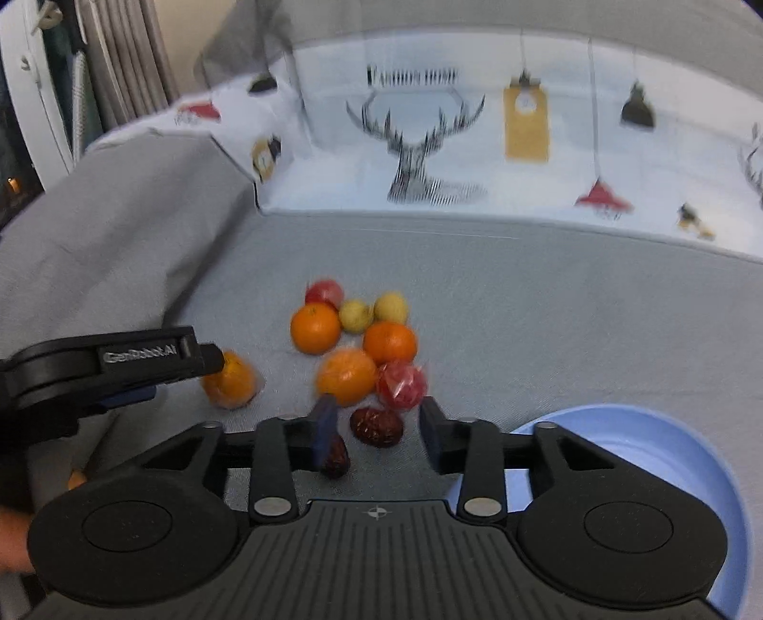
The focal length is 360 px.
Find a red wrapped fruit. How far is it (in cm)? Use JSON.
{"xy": [401, 384], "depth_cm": 21.1}
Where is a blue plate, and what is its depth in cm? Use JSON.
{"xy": [677, 425], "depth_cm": 15.0}
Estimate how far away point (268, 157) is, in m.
0.42
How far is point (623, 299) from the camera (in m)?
0.26
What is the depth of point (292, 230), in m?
0.40
